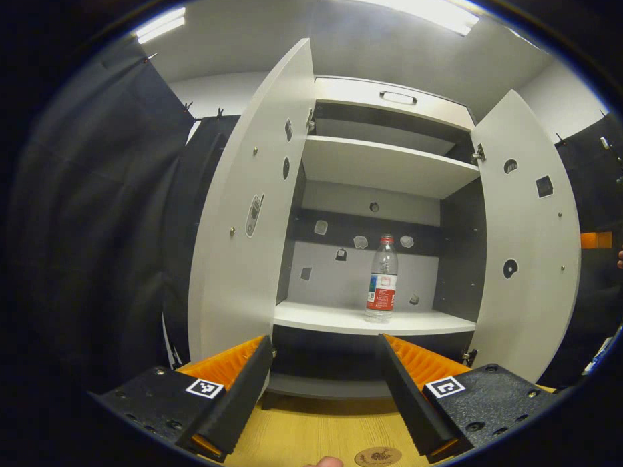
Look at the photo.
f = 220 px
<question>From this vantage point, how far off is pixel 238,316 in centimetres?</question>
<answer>21.6</answer>
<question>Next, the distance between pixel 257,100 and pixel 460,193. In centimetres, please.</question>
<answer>63.7</answer>
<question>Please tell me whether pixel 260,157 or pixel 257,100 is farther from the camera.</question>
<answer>pixel 260,157</answer>
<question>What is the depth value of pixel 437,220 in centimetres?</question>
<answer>67.2</answer>
